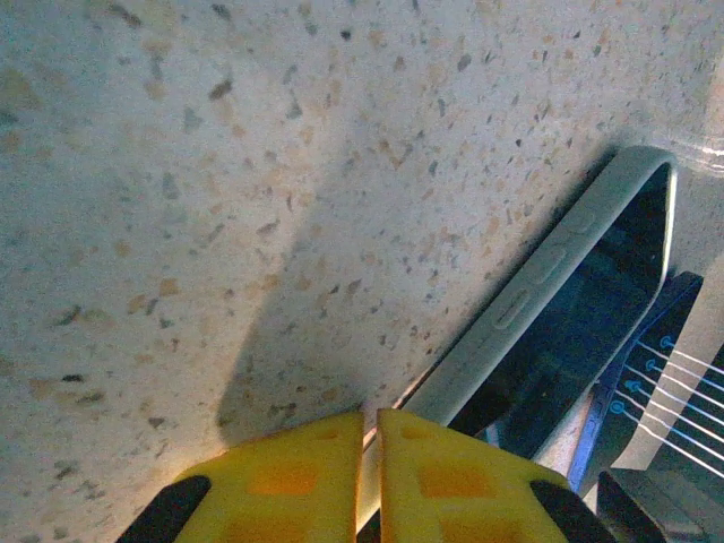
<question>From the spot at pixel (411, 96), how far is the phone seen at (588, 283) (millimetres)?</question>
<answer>about 81 mm</answer>
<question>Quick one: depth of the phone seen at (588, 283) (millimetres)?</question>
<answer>about 119 mm</answer>
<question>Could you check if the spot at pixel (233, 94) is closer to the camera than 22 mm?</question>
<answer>nope</answer>
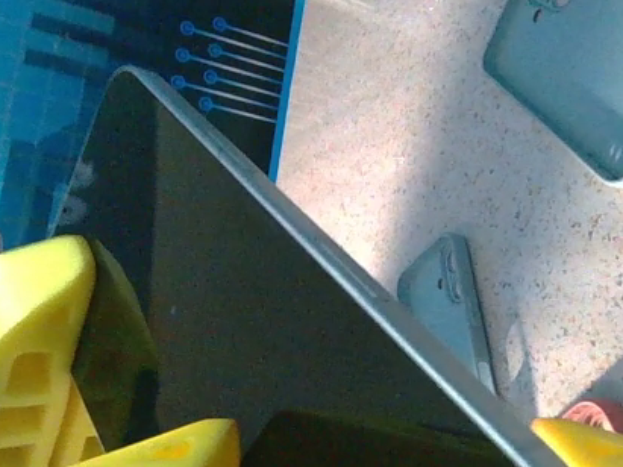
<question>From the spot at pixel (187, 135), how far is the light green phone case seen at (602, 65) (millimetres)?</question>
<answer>about 234 mm</answer>
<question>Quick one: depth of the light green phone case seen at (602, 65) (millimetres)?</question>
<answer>about 273 mm</answer>
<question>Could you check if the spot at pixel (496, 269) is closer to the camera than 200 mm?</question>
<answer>nope</answer>
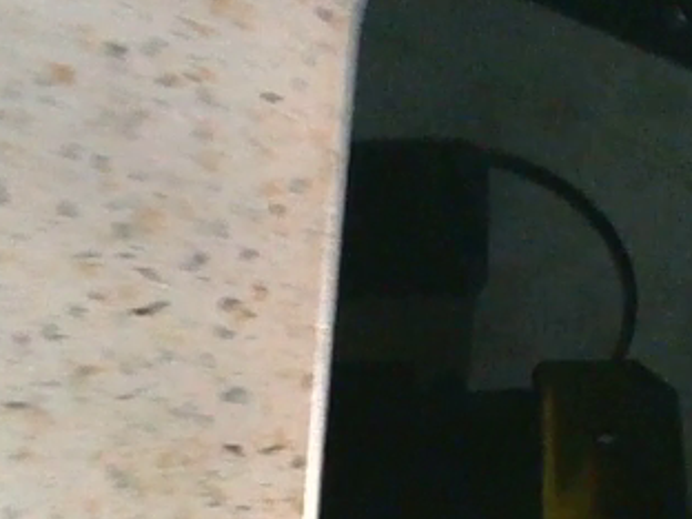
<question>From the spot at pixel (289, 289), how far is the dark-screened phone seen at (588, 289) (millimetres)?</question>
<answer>about 44 mm</answer>
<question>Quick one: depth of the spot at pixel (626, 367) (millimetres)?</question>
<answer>about 127 mm</answer>
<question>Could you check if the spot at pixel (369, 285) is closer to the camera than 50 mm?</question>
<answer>nope</answer>
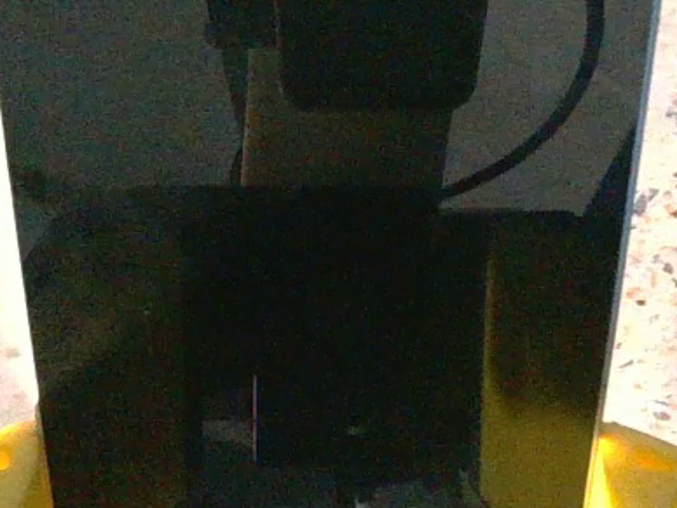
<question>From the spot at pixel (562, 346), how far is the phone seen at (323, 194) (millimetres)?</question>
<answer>about 34 mm</answer>
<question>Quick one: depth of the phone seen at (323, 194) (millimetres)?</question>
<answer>about 76 mm</answer>
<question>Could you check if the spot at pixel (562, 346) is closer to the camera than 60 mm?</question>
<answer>nope</answer>
